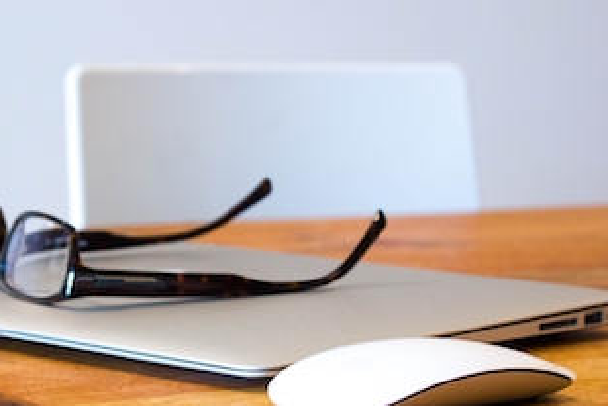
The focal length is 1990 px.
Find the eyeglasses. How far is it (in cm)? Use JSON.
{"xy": [67, 277], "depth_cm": 80.4}
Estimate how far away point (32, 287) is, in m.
0.859
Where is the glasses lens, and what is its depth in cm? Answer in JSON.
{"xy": [36, 257], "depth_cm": 85.8}
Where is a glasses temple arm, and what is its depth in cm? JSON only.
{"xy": [210, 281], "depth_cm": 83.1}
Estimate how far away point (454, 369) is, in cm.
66.6
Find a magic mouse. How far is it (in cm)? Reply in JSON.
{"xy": [412, 381], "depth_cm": 66.2}
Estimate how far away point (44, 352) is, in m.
0.806
